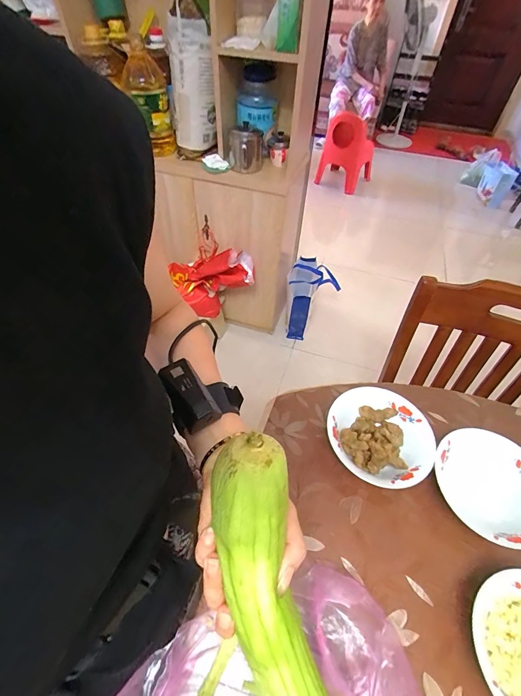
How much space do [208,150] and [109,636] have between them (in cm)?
142.1

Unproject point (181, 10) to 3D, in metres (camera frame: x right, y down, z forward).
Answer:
(-0.229, -0.984, 0.956)

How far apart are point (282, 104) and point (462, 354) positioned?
1.365m

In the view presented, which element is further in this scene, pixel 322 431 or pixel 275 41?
pixel 275 41

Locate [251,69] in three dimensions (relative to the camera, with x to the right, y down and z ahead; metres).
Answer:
(-0.037, -1.091, 1.285)

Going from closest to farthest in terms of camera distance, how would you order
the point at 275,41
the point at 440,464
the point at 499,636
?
the point at 499,636 < the point at 440,464 < the point at 275,41

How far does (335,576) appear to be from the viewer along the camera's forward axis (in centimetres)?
43.5

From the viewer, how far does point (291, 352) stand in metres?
1.754

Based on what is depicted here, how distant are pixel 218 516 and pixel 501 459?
0.528 meters

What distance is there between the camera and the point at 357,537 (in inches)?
19.26

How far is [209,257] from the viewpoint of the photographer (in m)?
1.481

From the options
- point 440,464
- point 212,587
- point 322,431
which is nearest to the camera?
point 212,587

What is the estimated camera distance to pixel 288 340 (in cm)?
179.5

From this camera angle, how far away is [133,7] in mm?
1155

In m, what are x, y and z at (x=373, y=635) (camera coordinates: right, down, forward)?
(0.143, 0.362, 0.413)

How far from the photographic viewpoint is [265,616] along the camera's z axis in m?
0.229

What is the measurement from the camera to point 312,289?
5.550 ft

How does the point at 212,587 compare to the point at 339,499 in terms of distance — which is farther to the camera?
the point at 339,499

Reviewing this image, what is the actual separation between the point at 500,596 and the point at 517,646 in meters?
0.047

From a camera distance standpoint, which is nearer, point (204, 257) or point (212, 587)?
point (212, 587)

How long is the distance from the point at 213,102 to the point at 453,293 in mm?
1040

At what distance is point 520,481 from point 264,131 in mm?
1381

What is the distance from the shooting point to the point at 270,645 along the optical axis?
0.761ft
